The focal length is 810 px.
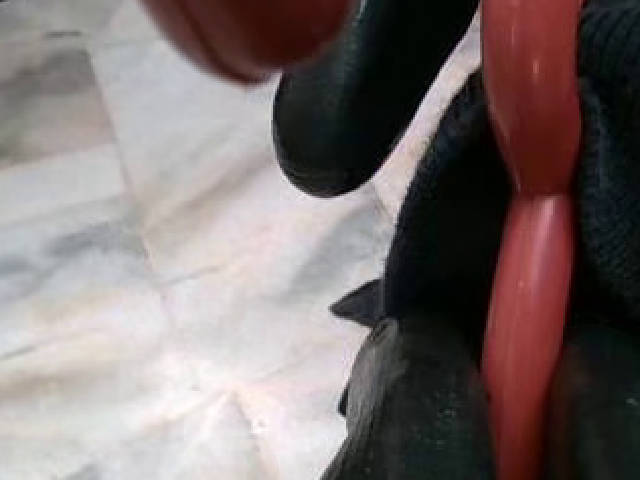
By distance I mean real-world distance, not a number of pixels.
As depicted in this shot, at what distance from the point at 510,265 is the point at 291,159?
0.034 m

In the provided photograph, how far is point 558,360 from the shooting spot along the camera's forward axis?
7.3 cm

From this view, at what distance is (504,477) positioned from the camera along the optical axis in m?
0.072

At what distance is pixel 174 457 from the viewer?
939mm

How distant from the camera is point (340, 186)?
0.328ft

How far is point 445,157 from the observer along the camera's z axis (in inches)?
3.46

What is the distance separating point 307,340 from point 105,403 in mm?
253

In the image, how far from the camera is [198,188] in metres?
1.175

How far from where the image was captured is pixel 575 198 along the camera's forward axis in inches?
2.92

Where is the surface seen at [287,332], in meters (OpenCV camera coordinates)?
(-0.037, 0.116, 1.003)

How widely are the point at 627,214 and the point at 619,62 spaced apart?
14mm

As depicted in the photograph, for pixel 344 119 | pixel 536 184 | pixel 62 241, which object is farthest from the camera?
pixel 62 241

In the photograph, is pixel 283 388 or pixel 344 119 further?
pixel 283 388

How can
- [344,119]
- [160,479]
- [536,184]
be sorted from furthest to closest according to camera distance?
[160,479] → [344,119] → [536,184]

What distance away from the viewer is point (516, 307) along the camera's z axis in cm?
7.4

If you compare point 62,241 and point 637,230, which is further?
point 62,241

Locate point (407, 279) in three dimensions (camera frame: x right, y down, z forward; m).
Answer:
(0.011, 0.005, 0.094)

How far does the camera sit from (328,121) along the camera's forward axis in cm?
9.4

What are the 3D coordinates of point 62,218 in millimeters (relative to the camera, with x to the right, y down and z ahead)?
(-357, -29, 1195)

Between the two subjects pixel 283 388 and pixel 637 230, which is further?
pixel 283 388

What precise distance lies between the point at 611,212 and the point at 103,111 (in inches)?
51.13

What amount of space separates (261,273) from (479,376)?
99.5 centimetres
